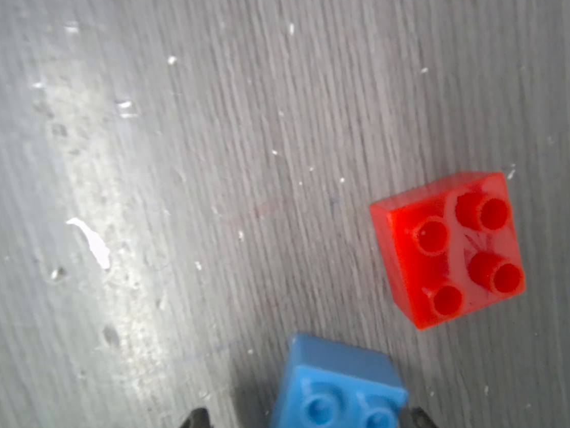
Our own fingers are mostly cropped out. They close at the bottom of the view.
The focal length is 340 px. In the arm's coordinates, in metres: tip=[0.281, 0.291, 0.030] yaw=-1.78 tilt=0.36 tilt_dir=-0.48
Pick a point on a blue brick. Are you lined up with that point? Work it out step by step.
Blue brick: pixel (344, 395)
Spot straight below the gripper: (321, 424)
Gap right in the picture ~ 0.005 m
Gap up in the picture ~ 0.012 m
Picture right, in the arm's axes = (cos(yaw), sin(yaw)) = (cos(-1.78), sin(-1.78)) = (-0.208, -0.978)
Picture up, in the arm's axes = (-sin(yaw), cos(yaw)) = (0.978, -0.208)
Move = gap right * picture right + gap up * picture up = 0.005 * (-0.208, -0.978) + 0.012 * (0.978, -0.208) = (0.011, -0.007) m
New position = tip + move = (0.281, 0.291) + (0.011, -0.007) = (0.292, 0.284) m
Distance to move = sqrt(0.011**2 + (-0.007)**2) = 0.013 m
Lined up (within 0.02 m)? 0.013 < 0.02, so yes
